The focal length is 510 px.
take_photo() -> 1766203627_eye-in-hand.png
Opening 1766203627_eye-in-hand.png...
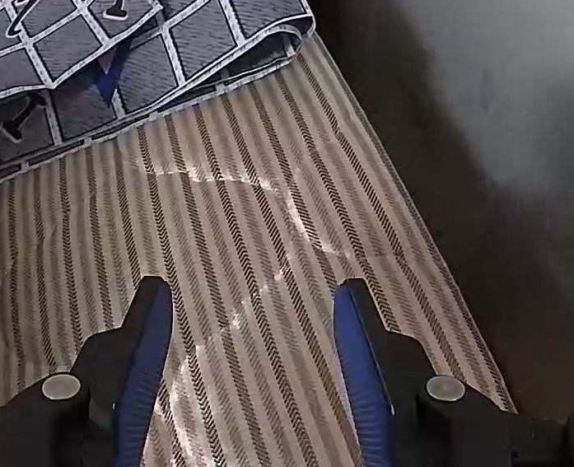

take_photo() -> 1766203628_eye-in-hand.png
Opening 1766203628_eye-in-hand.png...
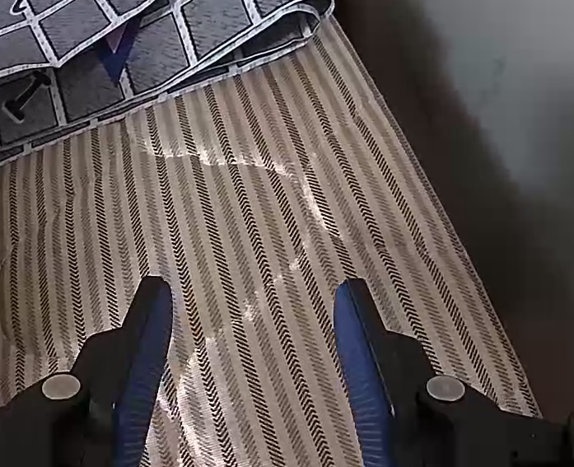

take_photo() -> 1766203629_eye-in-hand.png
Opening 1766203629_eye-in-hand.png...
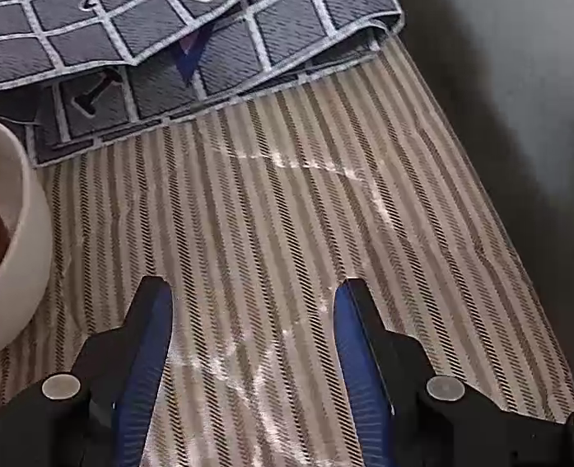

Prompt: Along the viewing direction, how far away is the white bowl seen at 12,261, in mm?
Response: 164

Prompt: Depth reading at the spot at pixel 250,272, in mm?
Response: 219

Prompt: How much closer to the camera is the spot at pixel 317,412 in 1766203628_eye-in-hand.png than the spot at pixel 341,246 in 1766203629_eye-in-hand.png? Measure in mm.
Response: 45

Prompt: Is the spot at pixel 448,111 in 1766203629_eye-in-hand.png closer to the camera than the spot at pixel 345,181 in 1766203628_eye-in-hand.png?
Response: Nope.

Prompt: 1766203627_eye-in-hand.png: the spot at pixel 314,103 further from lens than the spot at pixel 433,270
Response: Yep.

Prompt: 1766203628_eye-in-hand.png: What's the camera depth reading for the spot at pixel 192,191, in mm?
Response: 224

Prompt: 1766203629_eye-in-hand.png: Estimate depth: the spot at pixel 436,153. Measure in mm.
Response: 240

